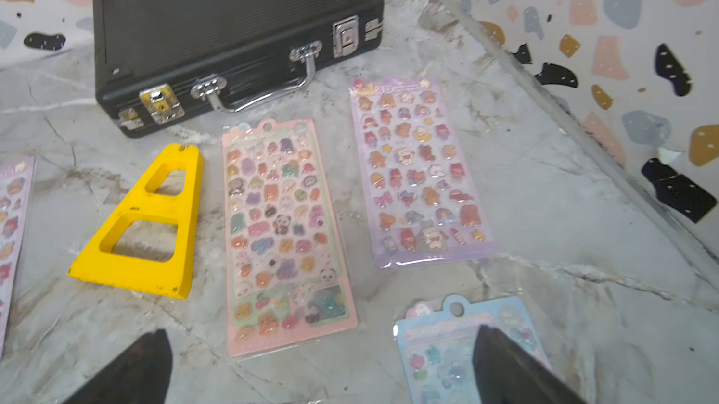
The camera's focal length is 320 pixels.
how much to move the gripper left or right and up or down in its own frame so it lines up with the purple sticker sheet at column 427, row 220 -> Right: 85 mm / down: 73 mm
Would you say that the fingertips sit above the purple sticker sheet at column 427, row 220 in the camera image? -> No
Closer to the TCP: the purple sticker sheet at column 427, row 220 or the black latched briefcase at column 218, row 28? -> The purple sticker sheet
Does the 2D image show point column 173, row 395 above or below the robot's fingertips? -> Below
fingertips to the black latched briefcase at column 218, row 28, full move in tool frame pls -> Left: 108 mm / up: 55 mm / forward: 286 mm
